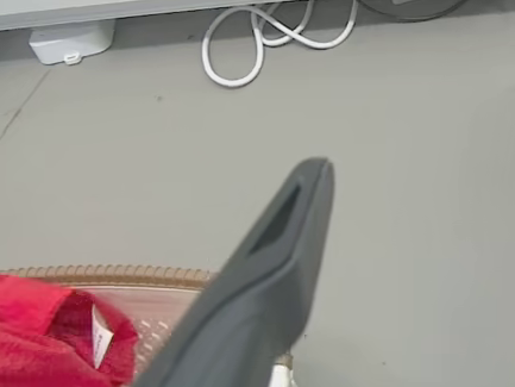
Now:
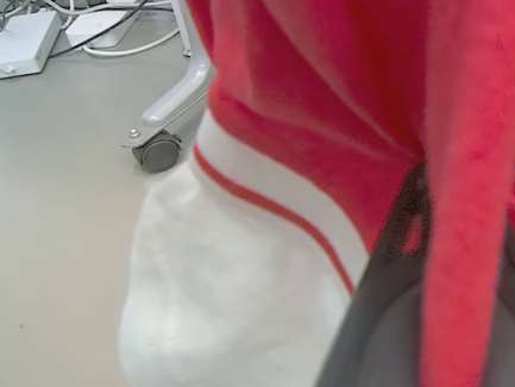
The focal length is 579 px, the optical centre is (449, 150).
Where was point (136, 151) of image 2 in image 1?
out of view
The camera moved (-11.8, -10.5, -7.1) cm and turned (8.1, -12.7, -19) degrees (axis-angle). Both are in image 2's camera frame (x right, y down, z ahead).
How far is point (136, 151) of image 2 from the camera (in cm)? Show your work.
Match in image 1: out of view, so can't triangulate
Depth by eye ≈ 82.8 cm
